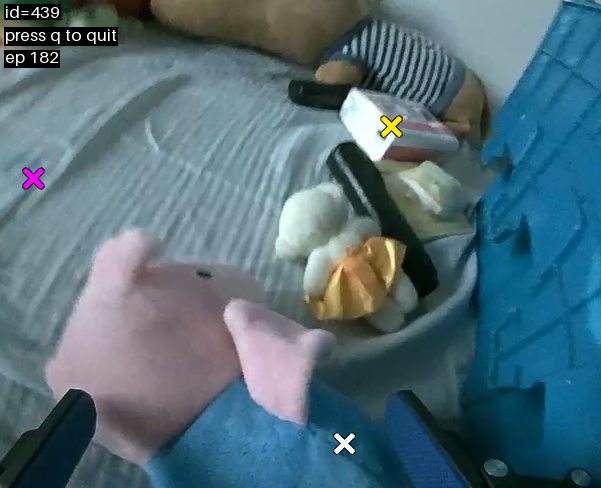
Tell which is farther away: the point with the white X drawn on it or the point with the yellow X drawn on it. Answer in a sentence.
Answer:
Comparing the point with the yellow X drawn on it and the point with the white X drawn on it, the more distant object is the point with the yellow X drawn on it.
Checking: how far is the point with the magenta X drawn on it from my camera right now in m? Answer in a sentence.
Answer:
The depth of the point with the magenta X drawn on it is 0.205 meters.
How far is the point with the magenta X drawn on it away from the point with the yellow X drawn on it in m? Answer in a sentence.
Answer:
The segment joining the point with the magenta X drawn on it and the point with the yellow X drawn on it has a length of 0.320 meters.
